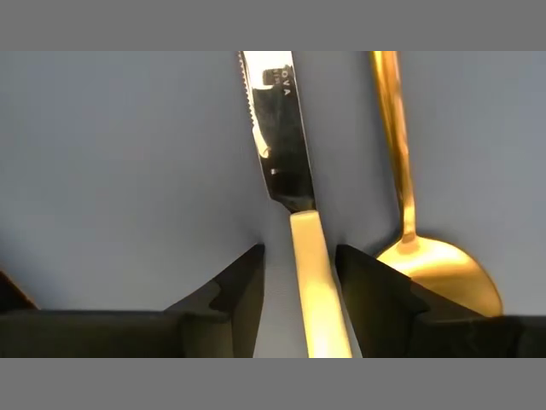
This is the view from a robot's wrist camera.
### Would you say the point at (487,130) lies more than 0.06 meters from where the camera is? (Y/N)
Y

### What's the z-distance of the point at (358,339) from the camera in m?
0.087 meters

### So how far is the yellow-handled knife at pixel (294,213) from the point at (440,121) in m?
0.061 meters

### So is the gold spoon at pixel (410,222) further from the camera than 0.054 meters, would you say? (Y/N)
Y

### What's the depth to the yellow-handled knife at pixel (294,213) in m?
0.107 meters

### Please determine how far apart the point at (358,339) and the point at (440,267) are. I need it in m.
0.049 meters

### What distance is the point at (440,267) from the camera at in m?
0.109 meters

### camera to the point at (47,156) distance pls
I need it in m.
0.105 meters

